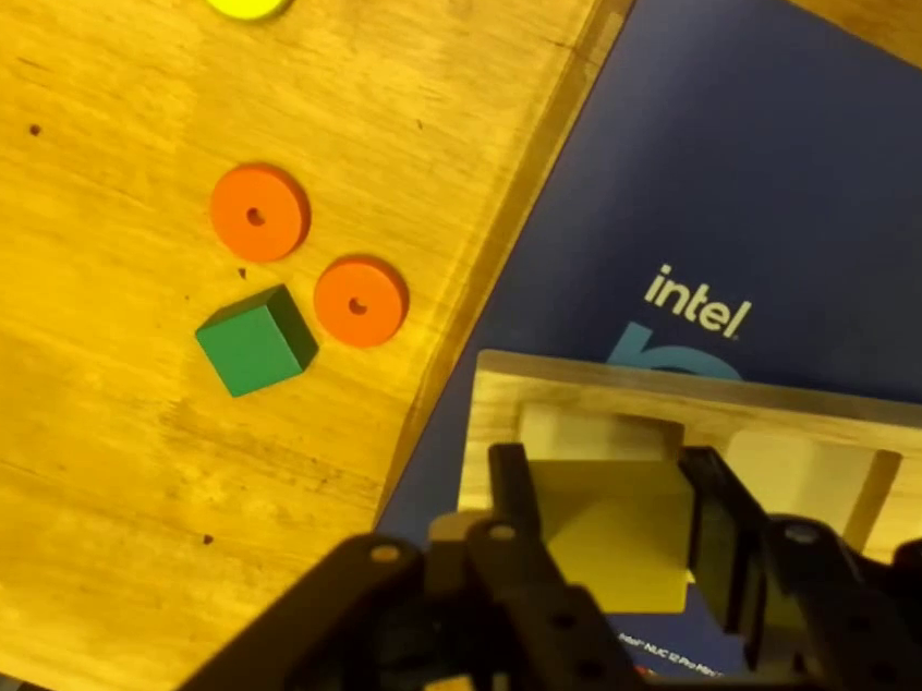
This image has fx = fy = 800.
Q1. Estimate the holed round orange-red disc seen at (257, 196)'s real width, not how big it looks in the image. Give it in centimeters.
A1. I'd estimate 3.7 centimeters.

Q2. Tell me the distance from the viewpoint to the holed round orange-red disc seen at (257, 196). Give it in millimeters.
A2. Looks like 300 millimeters.

